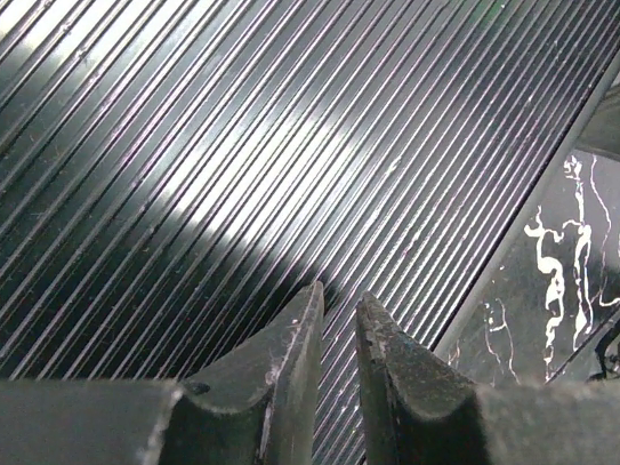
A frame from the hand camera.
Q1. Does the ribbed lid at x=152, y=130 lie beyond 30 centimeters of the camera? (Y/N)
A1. N.

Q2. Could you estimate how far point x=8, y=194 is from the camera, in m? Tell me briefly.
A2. From where the picture was taken, point x=8, y=194 is about 0.11 meters away.

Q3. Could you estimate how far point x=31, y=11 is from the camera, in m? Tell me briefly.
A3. In camera coordinates, point x=31, y=11 has a depth of 0.10 meters.

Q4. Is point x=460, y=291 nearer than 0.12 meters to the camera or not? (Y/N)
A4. N.

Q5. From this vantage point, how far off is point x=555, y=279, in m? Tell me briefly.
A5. The depth of point x=555, y=279 is 0.35 meters.

